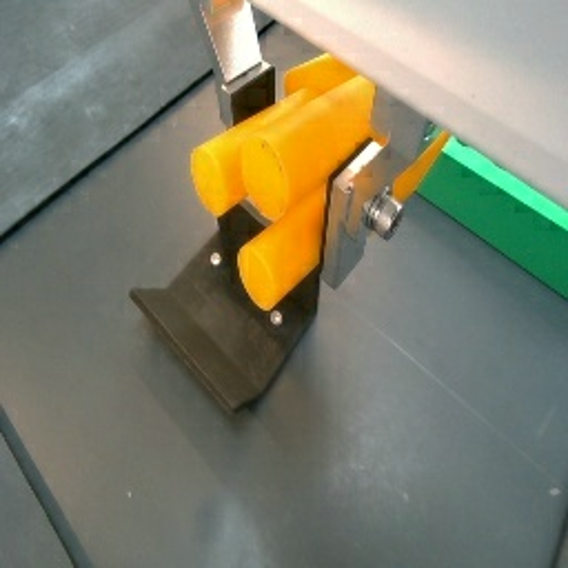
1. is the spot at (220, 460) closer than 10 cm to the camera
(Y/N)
N.
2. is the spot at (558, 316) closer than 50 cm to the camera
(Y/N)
Y.
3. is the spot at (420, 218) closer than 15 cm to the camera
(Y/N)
N.
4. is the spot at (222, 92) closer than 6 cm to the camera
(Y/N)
N.
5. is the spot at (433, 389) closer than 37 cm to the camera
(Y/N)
Y.
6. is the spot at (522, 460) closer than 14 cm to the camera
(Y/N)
N.
